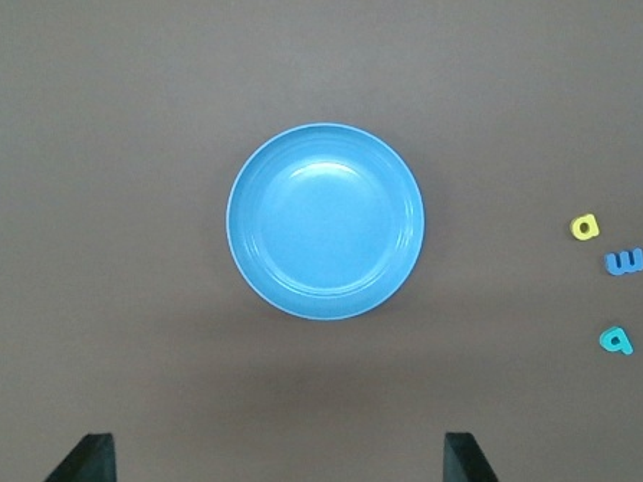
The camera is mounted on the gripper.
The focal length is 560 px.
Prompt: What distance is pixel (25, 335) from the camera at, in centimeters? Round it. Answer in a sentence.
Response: The z-distance from the camera to pixel (25, 335) is 60 centimeters.

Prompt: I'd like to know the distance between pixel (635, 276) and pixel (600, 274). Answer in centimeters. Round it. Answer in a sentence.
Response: The estimated distance from pixel (600, 274) to pixel (635, 276) is 4 centimeters.

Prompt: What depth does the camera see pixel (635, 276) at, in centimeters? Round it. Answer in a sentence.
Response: Pixel (635, 276) appears at a camera distance of 58 centimeters.

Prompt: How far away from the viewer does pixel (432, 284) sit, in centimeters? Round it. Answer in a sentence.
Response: The depth of pixel (432, 284) is 59 centimeters.

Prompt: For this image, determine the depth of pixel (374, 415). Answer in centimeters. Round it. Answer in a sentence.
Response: The depth of pixel (374, 415) is 61 centimeters.

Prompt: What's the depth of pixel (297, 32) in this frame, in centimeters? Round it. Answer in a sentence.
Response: In camera coordinates, pixel (297, 32) has a depth of 56 centimeters.

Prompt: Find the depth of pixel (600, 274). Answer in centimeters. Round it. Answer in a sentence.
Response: Looking through the camera, pixel (600, 274) is about 58 centimeters away.

